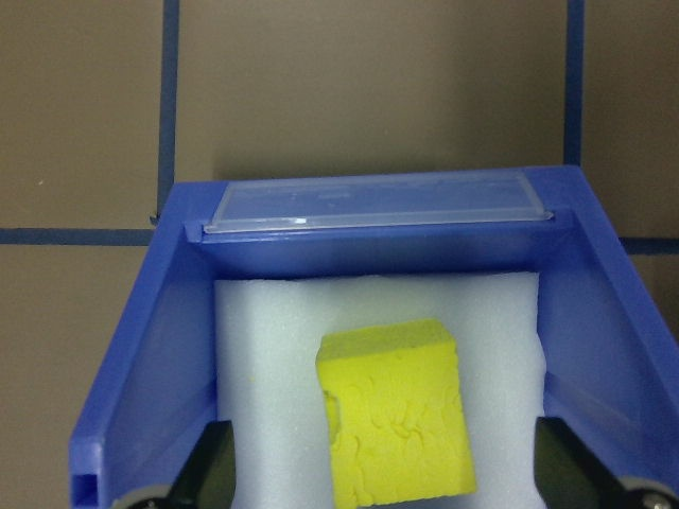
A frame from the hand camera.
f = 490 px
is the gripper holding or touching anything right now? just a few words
nothing, the jaws look open
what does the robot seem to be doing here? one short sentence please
it seems to be picking something up from a container or placing it there.
Which is the closer of the two, the spot at (482, 55) or the block at (399, 413)?
The block at (399, 413).
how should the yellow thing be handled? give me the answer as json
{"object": "yellow foam-like block", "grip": "gentle, from opposite sides", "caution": "looks soft, so avoid squeezing it hard"}
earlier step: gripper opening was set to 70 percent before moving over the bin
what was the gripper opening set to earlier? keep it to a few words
70 percent
